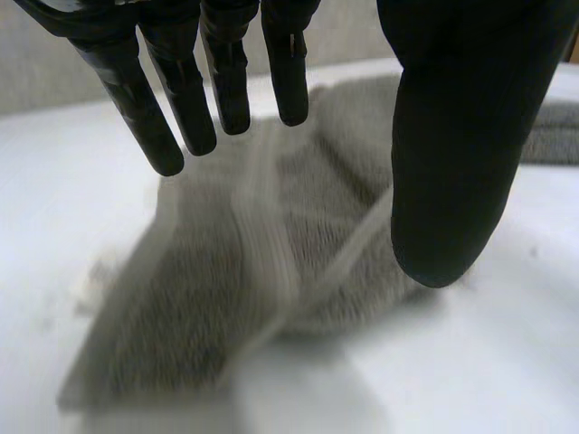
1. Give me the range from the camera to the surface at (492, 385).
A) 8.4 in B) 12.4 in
A) 8.4 in
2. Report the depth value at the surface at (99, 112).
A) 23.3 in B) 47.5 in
A) 23.3 in
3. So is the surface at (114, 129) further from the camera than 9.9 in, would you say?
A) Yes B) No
A) Yes
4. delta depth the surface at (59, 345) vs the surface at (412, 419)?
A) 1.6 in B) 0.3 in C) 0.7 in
A) 1.6 in
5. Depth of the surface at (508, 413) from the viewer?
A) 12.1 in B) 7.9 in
B) 7.9 in
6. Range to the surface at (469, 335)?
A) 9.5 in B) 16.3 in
A) 9.5 in
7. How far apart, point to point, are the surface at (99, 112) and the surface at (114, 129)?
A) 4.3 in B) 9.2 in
A) 4.3 in
